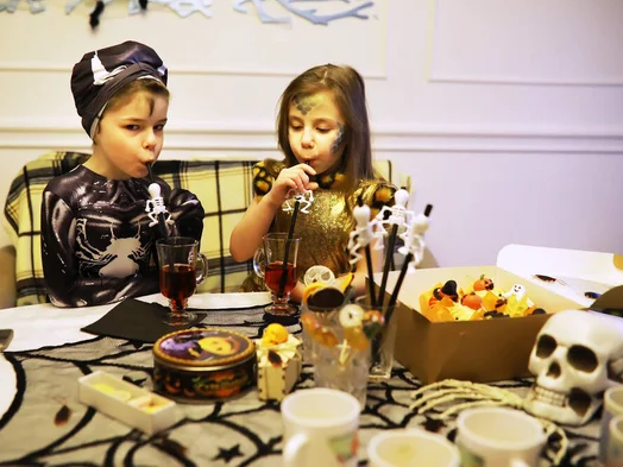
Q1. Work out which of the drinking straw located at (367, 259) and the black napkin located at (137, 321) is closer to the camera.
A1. drinking straw

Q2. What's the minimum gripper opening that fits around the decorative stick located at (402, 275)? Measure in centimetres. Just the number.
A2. 0.8

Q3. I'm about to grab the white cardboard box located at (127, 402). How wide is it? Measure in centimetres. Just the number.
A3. 5.2

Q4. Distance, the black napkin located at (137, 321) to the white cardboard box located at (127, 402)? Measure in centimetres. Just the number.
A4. 37.2

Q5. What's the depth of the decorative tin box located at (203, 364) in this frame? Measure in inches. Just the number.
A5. 51.9

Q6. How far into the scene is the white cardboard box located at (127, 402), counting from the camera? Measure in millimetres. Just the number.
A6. 1256

